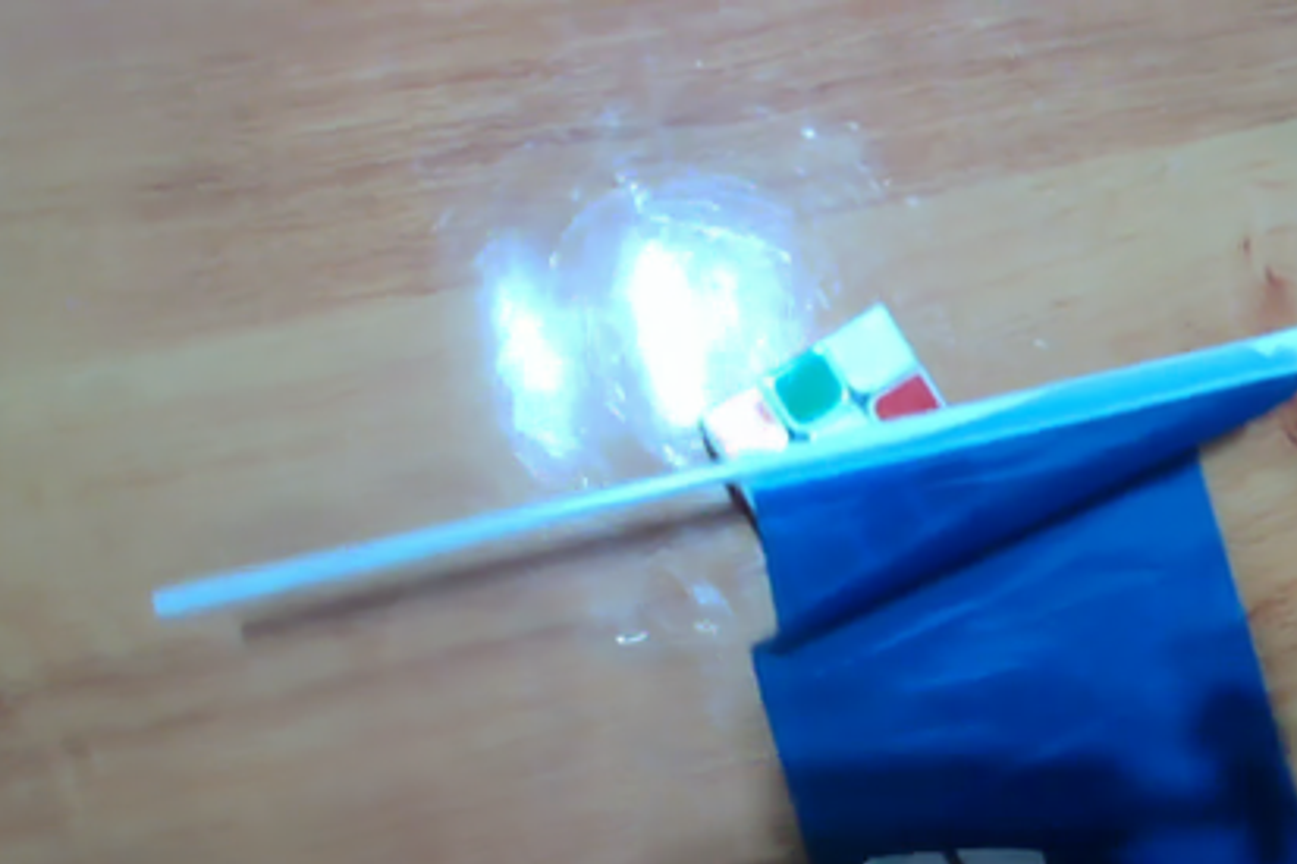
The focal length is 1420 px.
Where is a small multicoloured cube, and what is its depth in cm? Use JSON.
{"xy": [852, 381], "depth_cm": 35.4}
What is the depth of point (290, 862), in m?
0.414
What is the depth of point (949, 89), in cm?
40.7
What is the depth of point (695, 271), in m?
0.409
